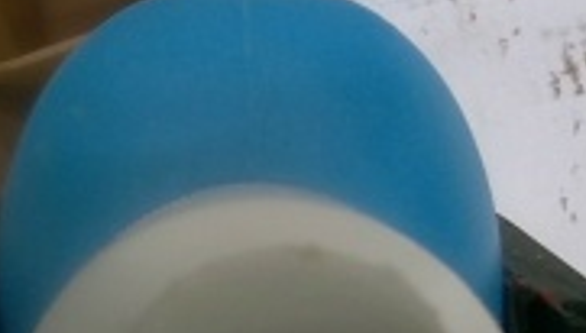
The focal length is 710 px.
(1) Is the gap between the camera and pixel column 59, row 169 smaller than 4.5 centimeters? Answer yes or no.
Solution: No
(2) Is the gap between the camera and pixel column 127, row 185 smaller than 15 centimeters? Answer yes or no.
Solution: Yes
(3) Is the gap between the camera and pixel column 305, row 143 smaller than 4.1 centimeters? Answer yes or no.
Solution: No
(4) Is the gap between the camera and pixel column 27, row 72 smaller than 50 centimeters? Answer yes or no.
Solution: Yes
